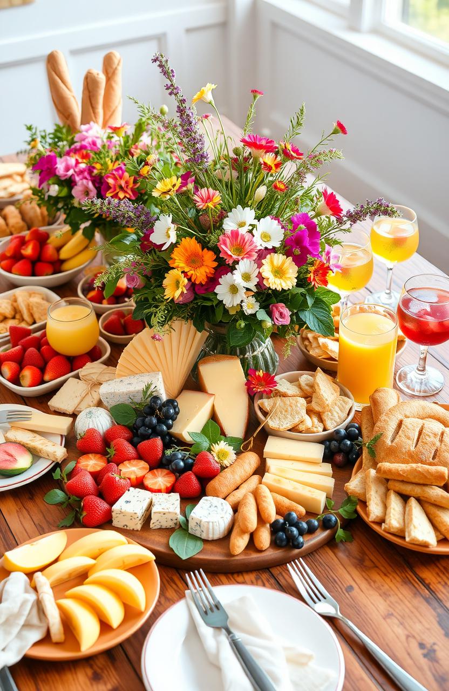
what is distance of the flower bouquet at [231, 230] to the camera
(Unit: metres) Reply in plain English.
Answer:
It's about 1.30 m away.
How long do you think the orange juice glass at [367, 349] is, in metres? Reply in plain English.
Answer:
About 0.14 m.
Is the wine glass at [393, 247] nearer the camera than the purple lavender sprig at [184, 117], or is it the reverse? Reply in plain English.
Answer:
I'd say the purple lavender sprig.
